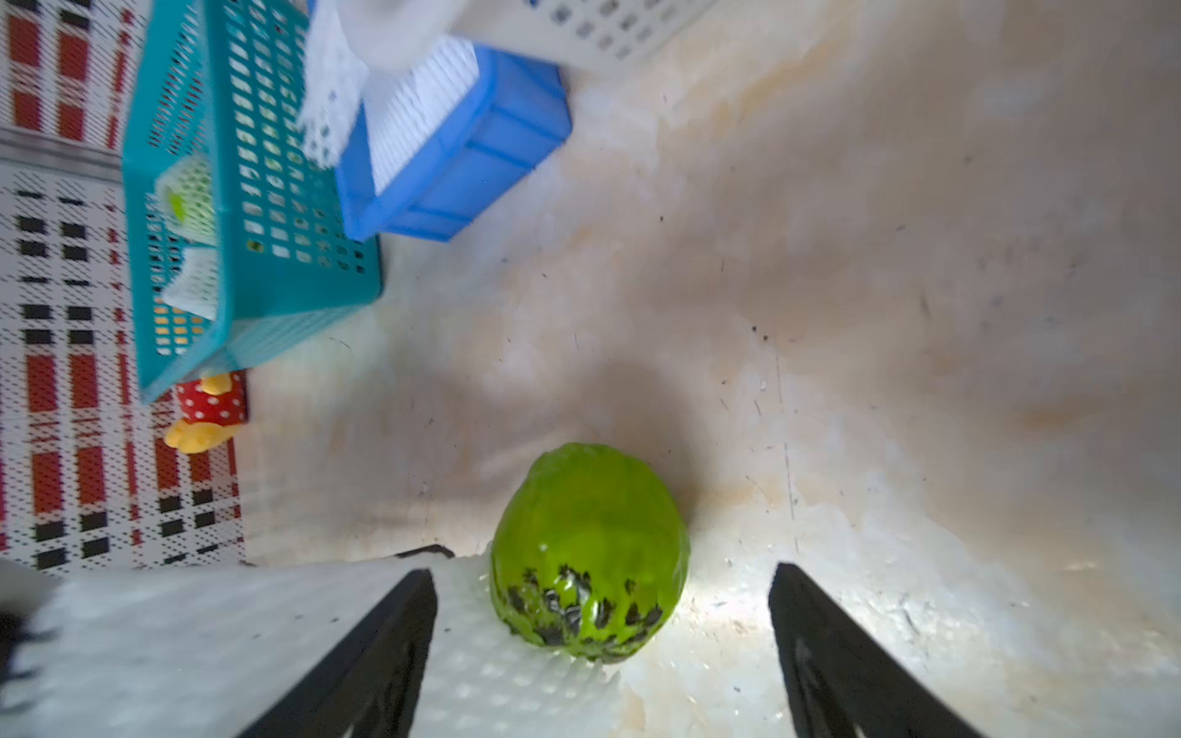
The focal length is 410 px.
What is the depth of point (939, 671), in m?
0.131
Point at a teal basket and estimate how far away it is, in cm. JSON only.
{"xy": [219, 88], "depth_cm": 23.2}
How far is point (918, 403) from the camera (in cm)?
13.2
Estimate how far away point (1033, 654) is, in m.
0.118
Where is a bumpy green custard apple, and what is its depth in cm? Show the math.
Position in the image: (592, 536)
Endpoints: (503, 514), (681, 594)
Span in the image = √((681 - 503)² + (594 - 514)²) = 195 px
True span ≈ 6.8 cm
Distance = focal length · true span / span in the image = 410 · 6.8 / 195 = 14.3 cm
